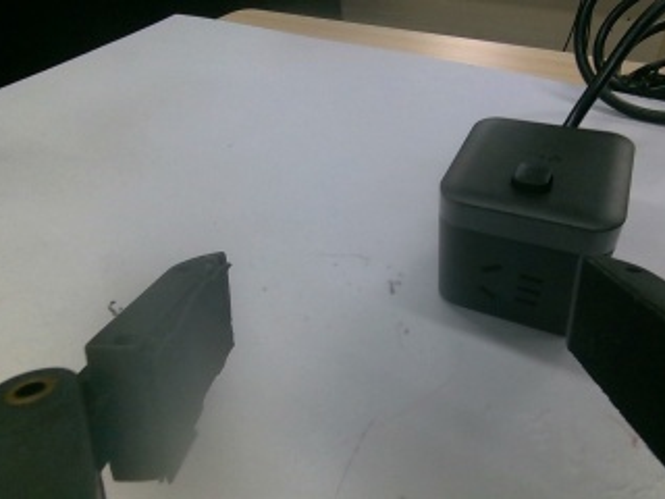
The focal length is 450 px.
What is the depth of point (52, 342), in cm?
20.0
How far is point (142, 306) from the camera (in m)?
0.076
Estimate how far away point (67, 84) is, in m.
0.431
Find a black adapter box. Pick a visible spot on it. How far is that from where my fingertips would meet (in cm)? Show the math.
Where the fingertips would meet: at (394, 275), depth ≈ 11.2 cm
Black adapter box: at (539, 177), depth ≈ 15.1 cm
Ahead = object depth − fingertip depth = 15.1 − 11.2 = 3.9 cm
Right of the fingertips ≈ 5.2 cm
Down from the fingertips ≈ -3.0 cm
Total distance = √(ahead² + right² + down²) = √(3.9² + 5.2² + (-3.0)²) = 7.2 cm
